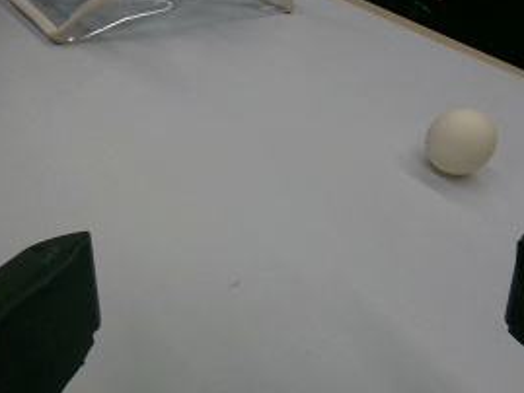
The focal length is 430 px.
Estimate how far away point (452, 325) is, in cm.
17.9
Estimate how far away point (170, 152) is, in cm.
23.9
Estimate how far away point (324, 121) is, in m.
0.288
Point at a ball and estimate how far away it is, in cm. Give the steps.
Position in the image: (460, 141)
Endpoints: (461, 107), (461, 176)
Apparent size = 176 - 107 = 69 px
Physical size ≈ 4.0 cm
Distance = focal length × physical size / apparent size = 430 × 4.0 / 69 = 24.9 cm
